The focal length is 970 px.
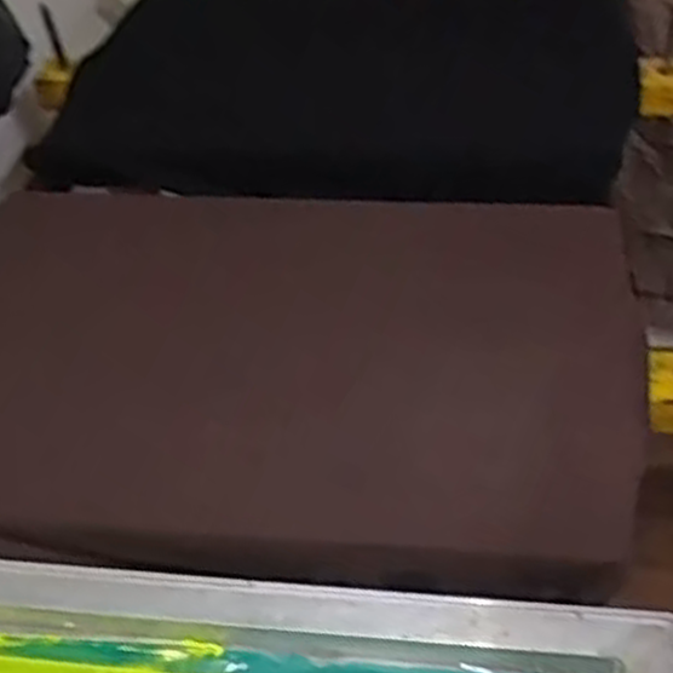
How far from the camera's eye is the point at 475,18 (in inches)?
46.23

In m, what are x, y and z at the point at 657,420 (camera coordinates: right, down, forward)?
(0.270, 0.071, 0.793)

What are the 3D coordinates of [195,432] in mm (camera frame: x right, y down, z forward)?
(-102, 72, 713)

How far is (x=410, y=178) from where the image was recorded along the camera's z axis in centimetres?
137.2

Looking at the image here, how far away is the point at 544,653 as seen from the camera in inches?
22.67

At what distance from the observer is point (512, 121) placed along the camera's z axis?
1.240 meters

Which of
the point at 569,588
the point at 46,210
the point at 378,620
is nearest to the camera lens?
the point at 378,620

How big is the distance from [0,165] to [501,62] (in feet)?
1.976

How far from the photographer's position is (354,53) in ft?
4.219

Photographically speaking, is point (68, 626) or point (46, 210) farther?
point (46, 210)

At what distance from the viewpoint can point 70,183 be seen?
1.128 metres

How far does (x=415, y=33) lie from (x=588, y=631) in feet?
2.781

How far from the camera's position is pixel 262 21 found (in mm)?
1306

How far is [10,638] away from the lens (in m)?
0.636

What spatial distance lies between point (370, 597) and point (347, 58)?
0.858 meters

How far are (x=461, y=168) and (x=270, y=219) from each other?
1.449 feet

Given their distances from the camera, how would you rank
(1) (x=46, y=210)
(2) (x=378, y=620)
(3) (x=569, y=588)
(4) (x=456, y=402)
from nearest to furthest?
(2) (x=378, y=620) < (3) (x=569, y=588) < (4) (x=456, y=402) < (1) (x=46, y=210)

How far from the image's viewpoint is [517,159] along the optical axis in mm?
1287

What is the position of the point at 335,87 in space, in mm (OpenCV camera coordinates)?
(3, -320, 1327)

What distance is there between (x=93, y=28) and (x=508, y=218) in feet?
2.925

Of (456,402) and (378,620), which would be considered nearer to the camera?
(378,620)

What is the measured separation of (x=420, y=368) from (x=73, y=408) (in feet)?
1.046
